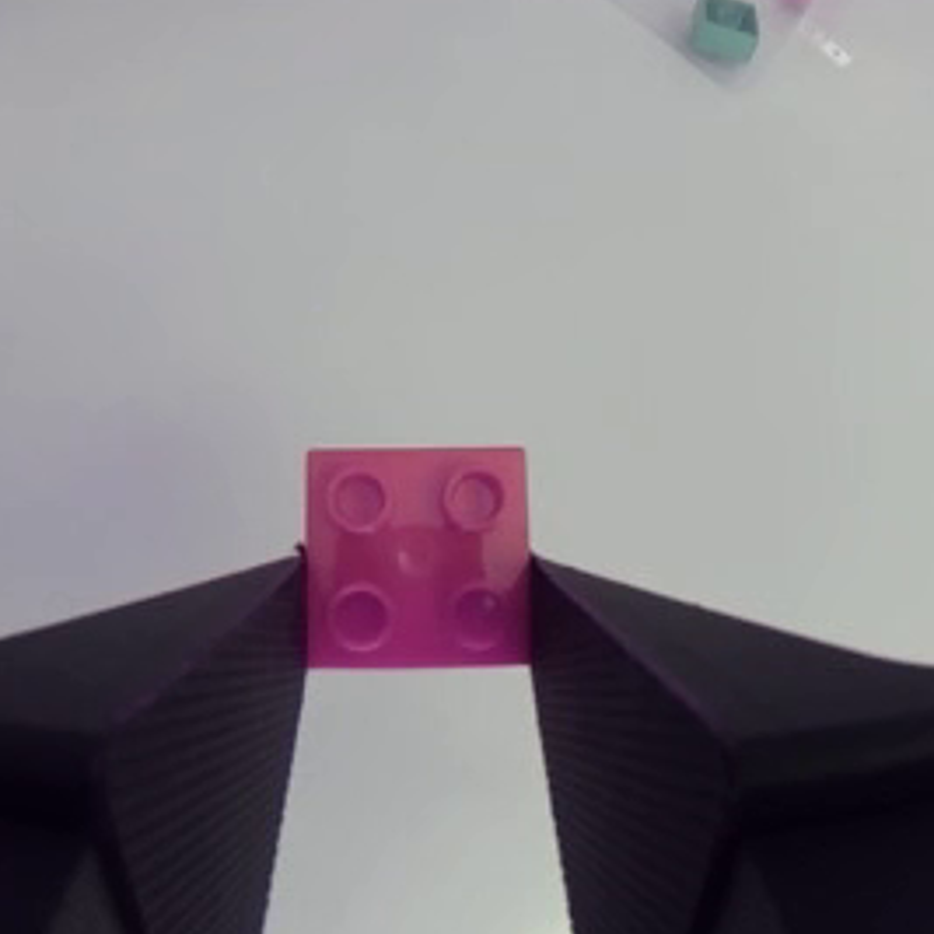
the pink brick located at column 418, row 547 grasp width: 0.030 meters
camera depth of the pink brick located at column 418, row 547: 0.107 meters
